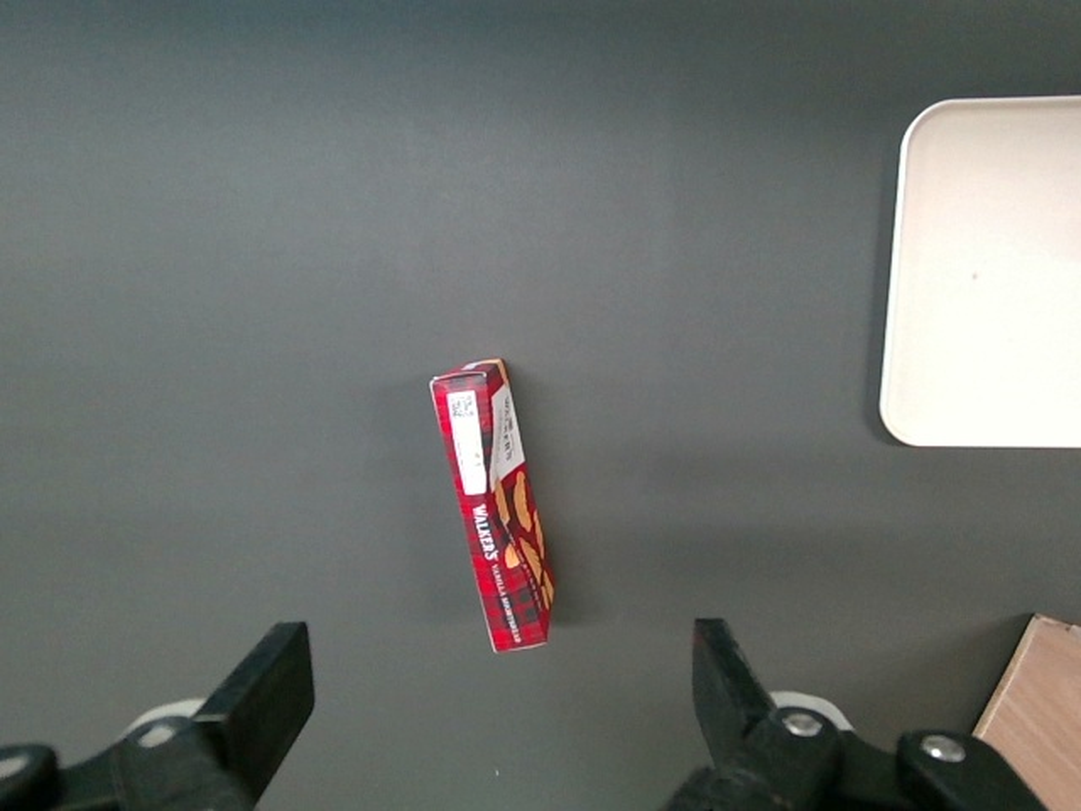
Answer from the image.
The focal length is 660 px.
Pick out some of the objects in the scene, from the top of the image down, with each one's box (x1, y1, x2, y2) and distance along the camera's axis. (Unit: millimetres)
- white plastic tray: [880, 96, 1081, 448], 522 mm
- red cookie box: [431, 358, 554, 652], 462 mm
- brown wooden block: [975, 615, 1081, 811], 521 mm

